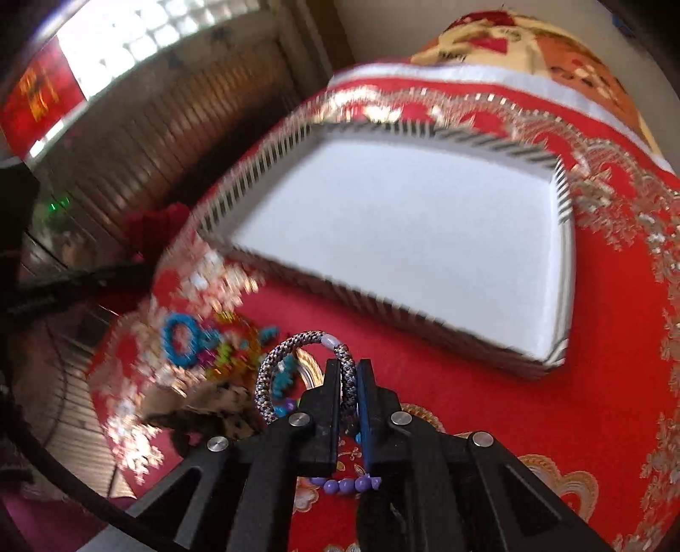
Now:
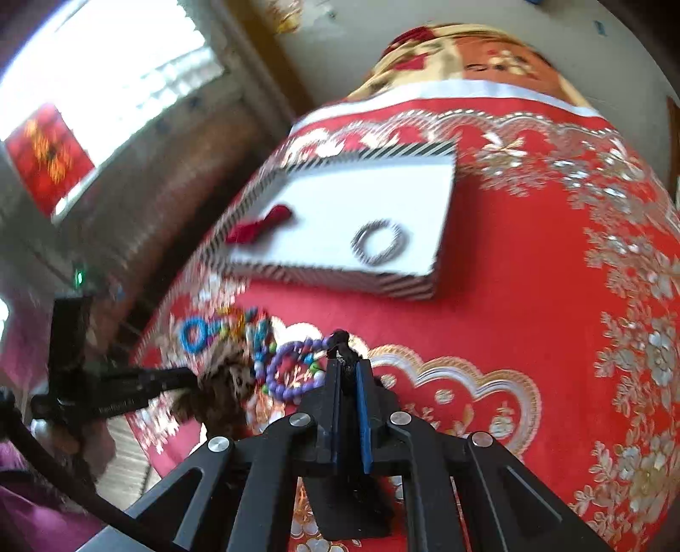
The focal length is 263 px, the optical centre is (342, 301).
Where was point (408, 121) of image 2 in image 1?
[488, 107]
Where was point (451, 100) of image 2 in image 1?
[538, 100]
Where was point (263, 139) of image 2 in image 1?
[293, 88]
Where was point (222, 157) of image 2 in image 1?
[241, 101]
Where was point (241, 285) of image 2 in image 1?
[252, 280]
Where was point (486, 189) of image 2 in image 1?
[583, 227]
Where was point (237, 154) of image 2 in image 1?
[259, 101]
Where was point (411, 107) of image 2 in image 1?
[491, 92]
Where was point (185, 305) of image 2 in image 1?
[172, 288]
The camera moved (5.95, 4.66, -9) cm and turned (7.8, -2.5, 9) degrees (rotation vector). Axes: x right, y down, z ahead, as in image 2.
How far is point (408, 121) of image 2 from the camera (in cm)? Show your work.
In image 1: (488, 107)
Lens distortion: too large to triangulate
Estimated depth ≈ 36.9 cm
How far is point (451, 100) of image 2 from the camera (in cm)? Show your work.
In image 1: (538, 100)
Lens distortion: too large to triangulate
Estimated depth ≈ 33.3 cm
